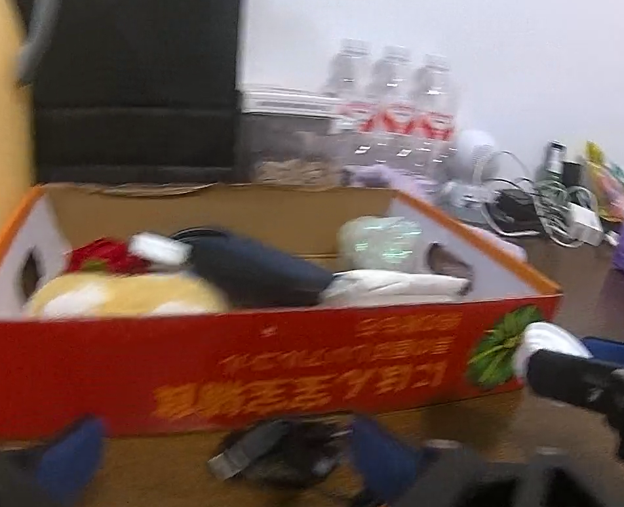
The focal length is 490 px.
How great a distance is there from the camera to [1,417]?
181 mm

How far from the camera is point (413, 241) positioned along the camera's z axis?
0.404m

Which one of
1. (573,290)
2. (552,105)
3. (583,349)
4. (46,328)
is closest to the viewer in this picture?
(46,328)

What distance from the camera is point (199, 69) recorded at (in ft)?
1.543

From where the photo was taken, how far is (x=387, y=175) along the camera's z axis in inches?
19.27

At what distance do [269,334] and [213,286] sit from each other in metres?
0.066

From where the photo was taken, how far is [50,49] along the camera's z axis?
421 mm

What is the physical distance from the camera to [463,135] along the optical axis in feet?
2.245

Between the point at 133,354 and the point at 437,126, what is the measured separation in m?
0.567

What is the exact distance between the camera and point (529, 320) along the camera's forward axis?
268mm

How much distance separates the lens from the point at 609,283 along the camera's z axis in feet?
1.775

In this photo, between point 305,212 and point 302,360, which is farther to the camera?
point 305,212

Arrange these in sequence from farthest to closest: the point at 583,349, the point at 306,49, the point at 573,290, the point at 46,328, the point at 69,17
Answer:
the point at 306,49
the point at 573,290
the point at 69,17
the point at 583,349
the point at 46,328

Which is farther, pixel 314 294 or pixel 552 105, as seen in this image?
pixel 552 105

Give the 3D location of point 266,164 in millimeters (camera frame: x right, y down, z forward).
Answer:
(-48, -97, 523)

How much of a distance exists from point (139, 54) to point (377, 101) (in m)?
0.306

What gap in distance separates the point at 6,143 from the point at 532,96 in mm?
759

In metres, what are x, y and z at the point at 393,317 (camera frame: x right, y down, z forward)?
(0.039, 0.030, 0.228)

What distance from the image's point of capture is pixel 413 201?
439mm

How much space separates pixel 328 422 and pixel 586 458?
162mm

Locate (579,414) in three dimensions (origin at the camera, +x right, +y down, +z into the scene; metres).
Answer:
(0.183, 0.099, 0.279)

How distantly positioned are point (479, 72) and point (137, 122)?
0.516 metres

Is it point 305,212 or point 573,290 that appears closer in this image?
point 305,212
